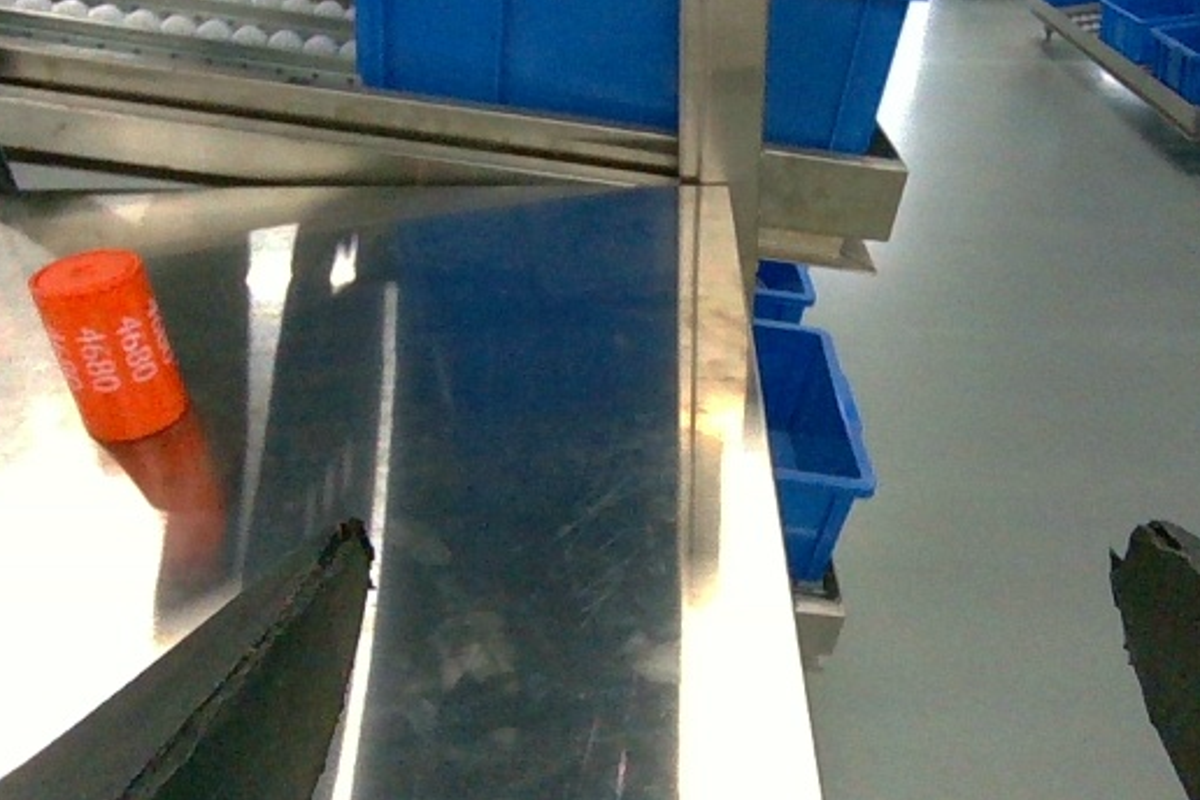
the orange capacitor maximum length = 9.2cm.
